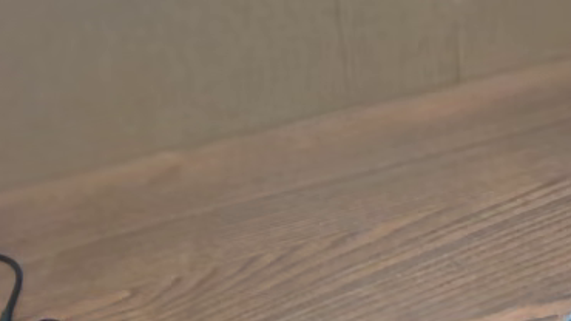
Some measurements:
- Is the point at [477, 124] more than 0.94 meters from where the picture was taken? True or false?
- False
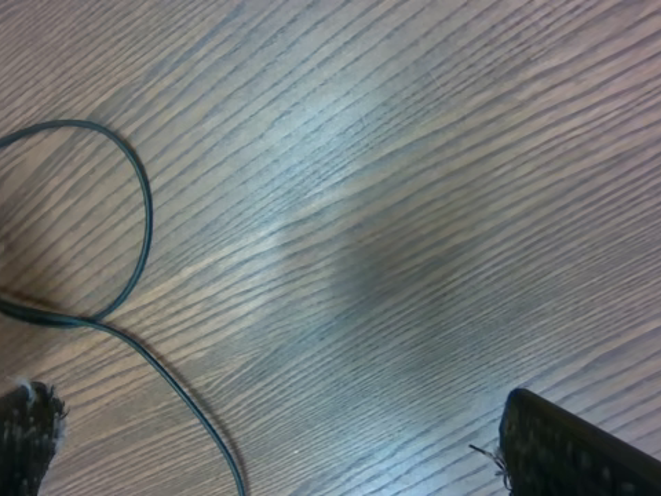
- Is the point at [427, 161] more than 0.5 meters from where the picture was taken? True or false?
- False
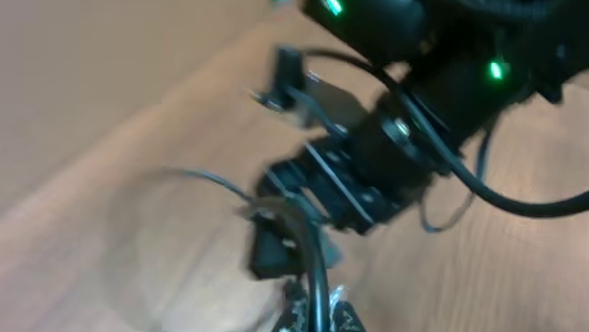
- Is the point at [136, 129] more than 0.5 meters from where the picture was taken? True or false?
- True
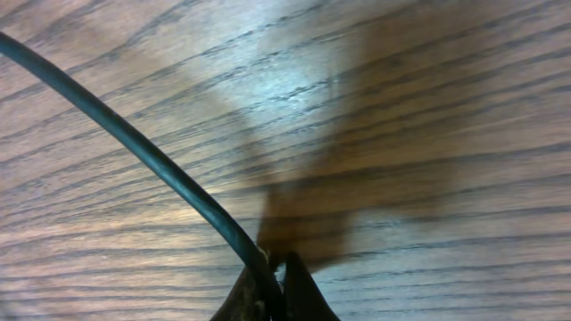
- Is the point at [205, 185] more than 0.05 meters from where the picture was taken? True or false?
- True
